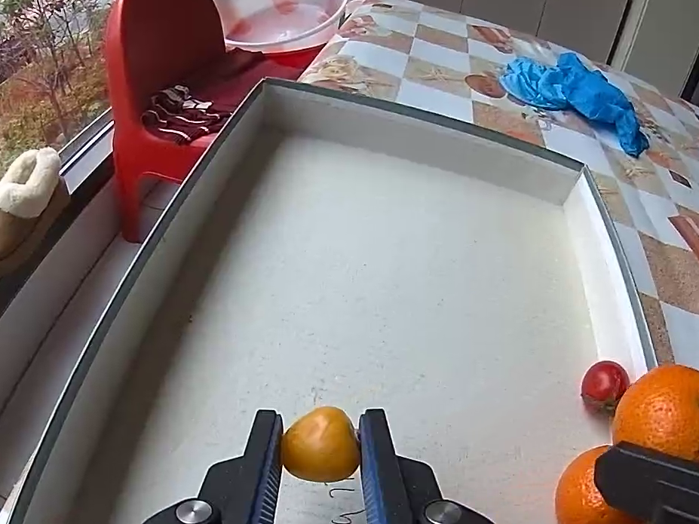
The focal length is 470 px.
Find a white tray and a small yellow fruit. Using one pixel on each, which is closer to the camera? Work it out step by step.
White tray: at (349, 253), depth ≈ 21.8 cm
Small yellow fruit: at (320, 447), depth ≈ 11.0 cm
Depths: 11.0 < 21.8
Closer to the camera: small yellow fruit
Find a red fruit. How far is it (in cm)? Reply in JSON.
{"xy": [605, 379], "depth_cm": 16.7}
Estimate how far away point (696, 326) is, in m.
0.220
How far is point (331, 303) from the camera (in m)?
0.198
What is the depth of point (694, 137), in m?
0.427
